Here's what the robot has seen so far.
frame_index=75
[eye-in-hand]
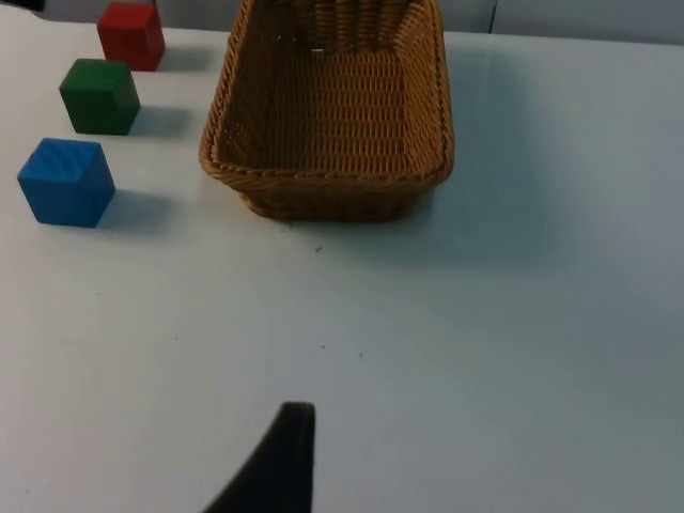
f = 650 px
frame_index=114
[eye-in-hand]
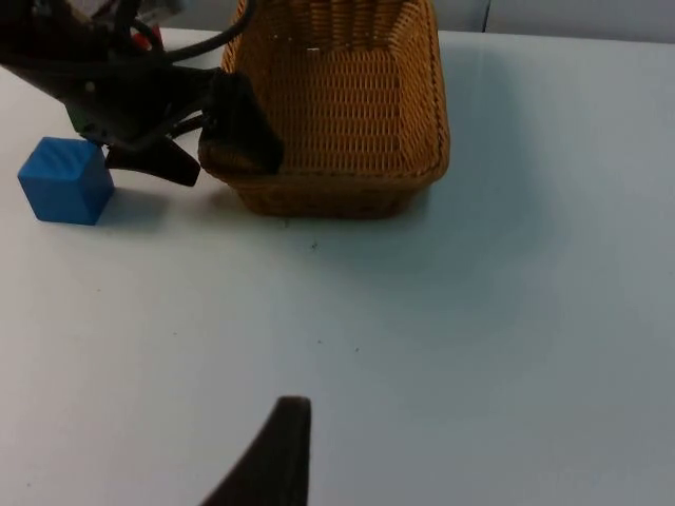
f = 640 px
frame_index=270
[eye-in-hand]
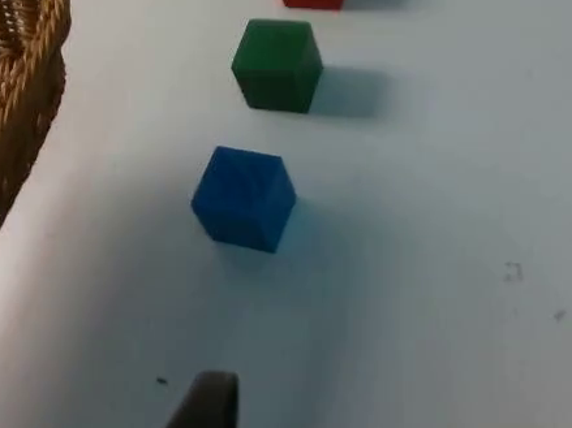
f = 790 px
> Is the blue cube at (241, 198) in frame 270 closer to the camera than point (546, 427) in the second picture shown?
No.
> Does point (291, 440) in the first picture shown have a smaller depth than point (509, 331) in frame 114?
Yes.
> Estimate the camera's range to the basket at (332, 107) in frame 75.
~0.637 metres.
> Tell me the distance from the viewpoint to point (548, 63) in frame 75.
~0.697 metres.
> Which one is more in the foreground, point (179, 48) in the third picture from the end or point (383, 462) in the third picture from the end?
Point (383, 462) in the third picture from the end.
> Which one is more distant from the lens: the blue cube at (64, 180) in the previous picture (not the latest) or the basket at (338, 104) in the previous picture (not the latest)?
The basket.
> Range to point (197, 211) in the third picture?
~0.524 metres.
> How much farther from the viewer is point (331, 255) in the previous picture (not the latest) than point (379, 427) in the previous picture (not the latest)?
~0.097 metres.
